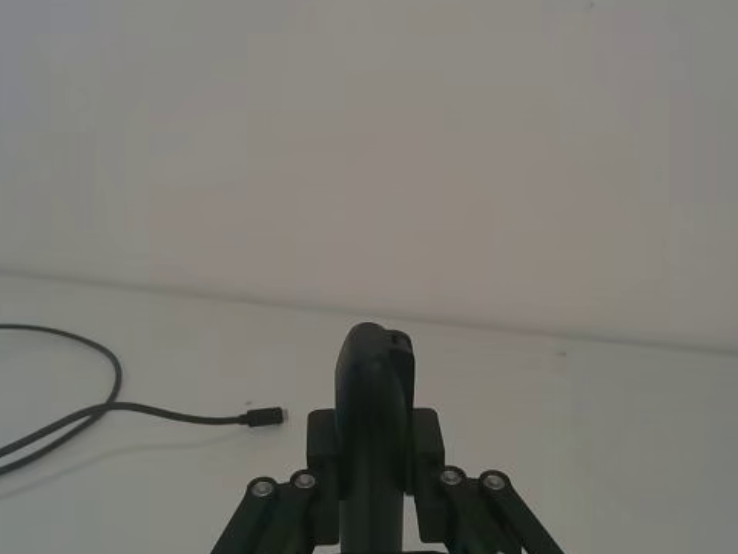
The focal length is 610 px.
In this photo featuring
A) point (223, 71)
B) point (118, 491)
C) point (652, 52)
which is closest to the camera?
point (118, 491)

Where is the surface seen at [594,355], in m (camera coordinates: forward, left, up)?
(0.516, -0.192, -0.067)

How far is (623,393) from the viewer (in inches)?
18.37

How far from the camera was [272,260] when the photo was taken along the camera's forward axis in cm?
61.5

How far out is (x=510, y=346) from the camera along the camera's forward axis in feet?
1.725

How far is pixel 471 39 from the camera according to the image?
0.483 m

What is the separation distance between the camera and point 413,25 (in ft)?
1.603

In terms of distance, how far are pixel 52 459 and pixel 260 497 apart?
31.6 cm

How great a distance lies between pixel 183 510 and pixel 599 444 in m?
0.275

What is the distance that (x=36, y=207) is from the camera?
648mm

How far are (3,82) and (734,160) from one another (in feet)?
2.185

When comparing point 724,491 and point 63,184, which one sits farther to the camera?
point 63,184

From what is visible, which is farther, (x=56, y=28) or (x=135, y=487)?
(x=56, y=28)

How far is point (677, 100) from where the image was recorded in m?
0.470

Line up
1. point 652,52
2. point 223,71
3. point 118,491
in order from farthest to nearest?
point 223,71, point 652,52, point 118,491

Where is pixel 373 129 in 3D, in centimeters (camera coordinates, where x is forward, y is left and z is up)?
(53.6, -0.4, 12.9)

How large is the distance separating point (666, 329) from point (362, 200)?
11.88 inches

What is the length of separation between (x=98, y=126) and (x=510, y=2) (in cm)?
39.7

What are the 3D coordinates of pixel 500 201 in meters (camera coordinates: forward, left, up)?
(0.538, -0.115, 0.066)

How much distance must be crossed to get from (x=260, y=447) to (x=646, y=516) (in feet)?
0.800

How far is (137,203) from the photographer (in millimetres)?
619

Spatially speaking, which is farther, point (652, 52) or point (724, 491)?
point (652, 52)

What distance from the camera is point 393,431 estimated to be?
5.97 inches
